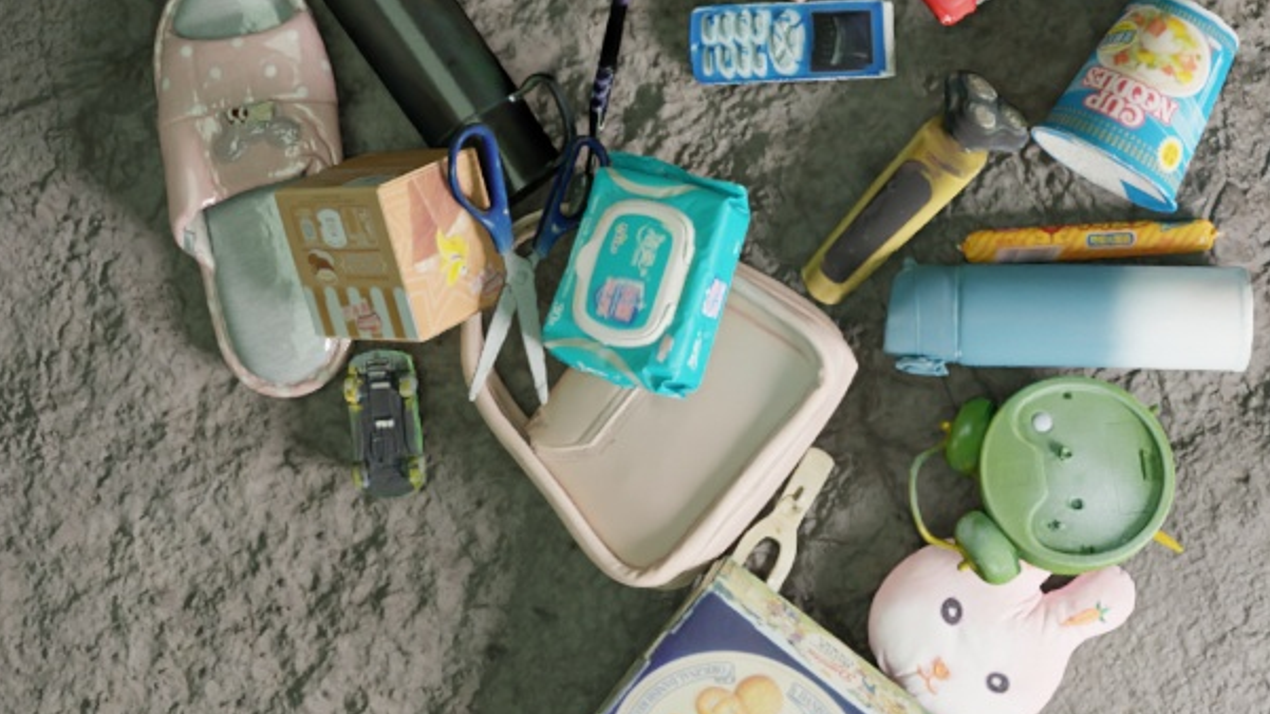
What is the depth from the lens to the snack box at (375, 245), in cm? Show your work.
Edge pixels: (350, 158), (427, 341)
Real size parallel to the image plane ≈ 11.6 cm
Size in pixels = √((427 − 350)² + (341 − 158)²) = 199 px
Focal length ≈ 1940 px
Distance from the camera = focal length × real size ÷ size in pixels = 1940 × 11.6 ÷ 199 = 113.1 cm
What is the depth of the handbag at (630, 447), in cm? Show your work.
Edge pixels: (552, 509), (815, 304)
Real size parallel to the image plane ≈ 20.1 cm
Size in pixels = √((815 − 552)² + (509 − 304)²) = 333 px
Distance from the camera = focal length × real size ÷ size in pixels = 1940 × 20.1 ÷ 333 = 117.1 cm
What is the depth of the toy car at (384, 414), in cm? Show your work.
Edge pixels: (377, 348), (391, 498)
Real size parallel to the image plane ≈ 9.2 cm
Size in pixels = √((391 − 377)² + (498 − 348)²) = 151 px
Distance from the camera = focal length × real size ÷ size in pixels = 1940 × 9.2 ÷ 151 = 118.2 cm
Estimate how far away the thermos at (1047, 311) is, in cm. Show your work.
Edge pixels: (885, 320), (1255, 320)
Real size parallel to the image plane ≈ 22.4 cm
Size in pixels = 1255 − 885 = 370 px
Distance from the camera = focal length × real size ÷ size in pixels = 1940 × 22.4 ÷ 370 = 117.4 cm
